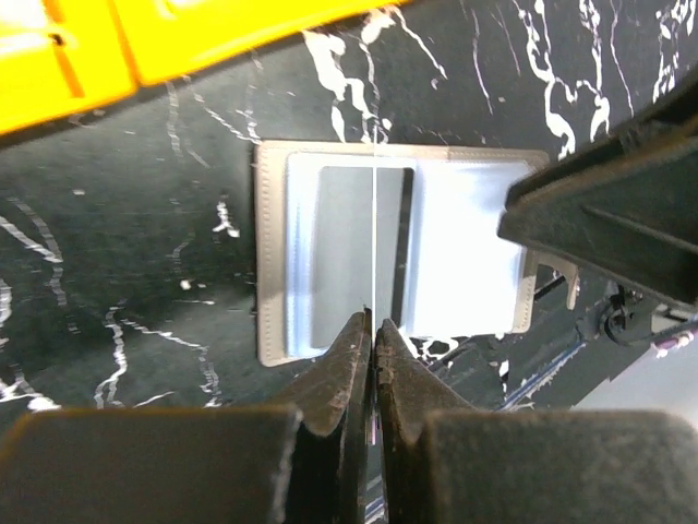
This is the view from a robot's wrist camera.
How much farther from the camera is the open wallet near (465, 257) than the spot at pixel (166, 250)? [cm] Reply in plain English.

The open wallet near (465, 257) sits 5.6 cm further back.

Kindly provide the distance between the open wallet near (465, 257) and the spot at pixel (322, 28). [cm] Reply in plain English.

Best guess: 13.2 cm.

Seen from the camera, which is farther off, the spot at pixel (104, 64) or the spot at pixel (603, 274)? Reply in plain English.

The spot at pixel (603, 274), I'd say.

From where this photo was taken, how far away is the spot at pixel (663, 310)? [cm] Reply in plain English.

About 40.1 cm.

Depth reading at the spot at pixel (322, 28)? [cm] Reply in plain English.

I'd estimate 20.6 cm.

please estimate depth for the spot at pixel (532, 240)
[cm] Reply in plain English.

19.4 cm, roughly.

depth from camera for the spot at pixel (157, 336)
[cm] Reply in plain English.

20.3 cm or so.

